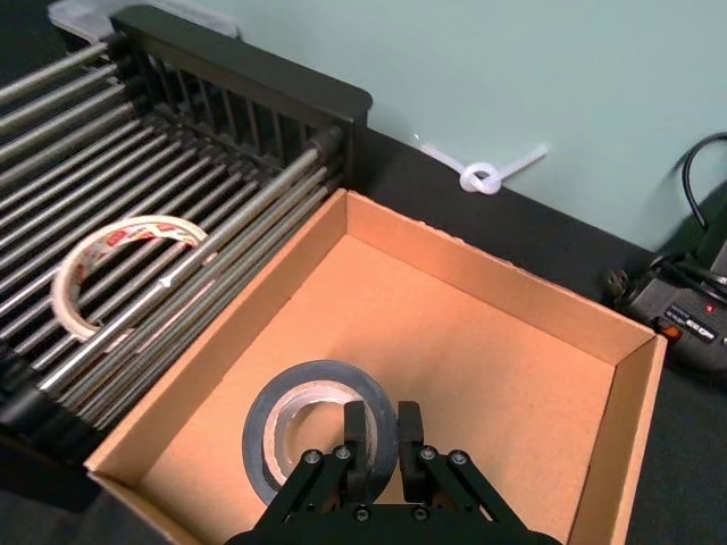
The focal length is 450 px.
Q1. How far is the silver tape at 318,420 from me, looking through this camera in cm? Write numbers in words.
A1. twenty-four centimetres

Q2. The spot at 167,408 vs the spot at 304,43, which is nearer the lens?
A2. the spot at 167,408

Q3. Say the depth of the spot at 57,251. I need it in cm. Write numbers in words.
A3. twenty-nine centimetres

Q4. Which of the spot at 126,167 and the spot at 576,417 is the camera farther from?
A4. the spot at 126,167

Q5. How far does the spot at 49,81 lie from the point of view of this shot in cm? Write numbers in words.
A5. thirty centimetres

